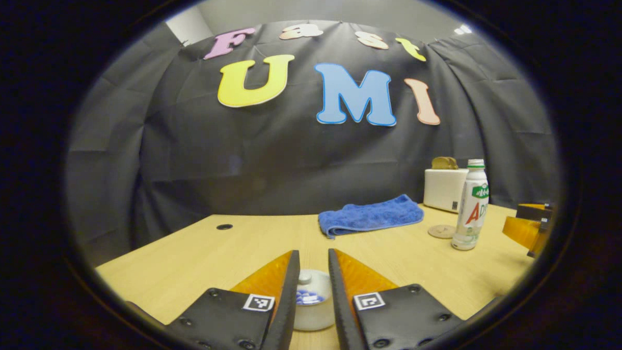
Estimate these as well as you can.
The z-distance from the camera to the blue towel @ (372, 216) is 47.3 cm.
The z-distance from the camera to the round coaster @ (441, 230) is 31.6 cm.
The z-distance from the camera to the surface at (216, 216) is 60.6 cm.
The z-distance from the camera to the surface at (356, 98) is 60.9 cm.
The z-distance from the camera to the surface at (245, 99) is 58.3 cm.
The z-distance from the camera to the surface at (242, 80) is 58.3 cm.
